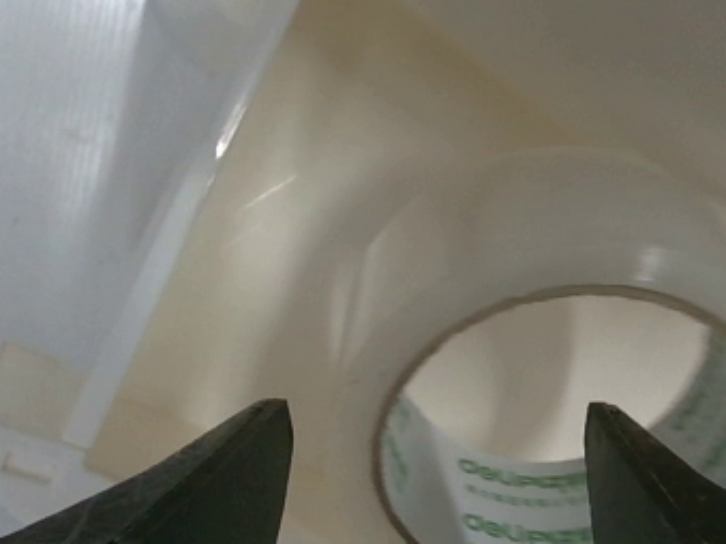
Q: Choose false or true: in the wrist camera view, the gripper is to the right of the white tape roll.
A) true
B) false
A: B
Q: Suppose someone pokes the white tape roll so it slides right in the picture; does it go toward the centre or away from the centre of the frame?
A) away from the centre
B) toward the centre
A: A
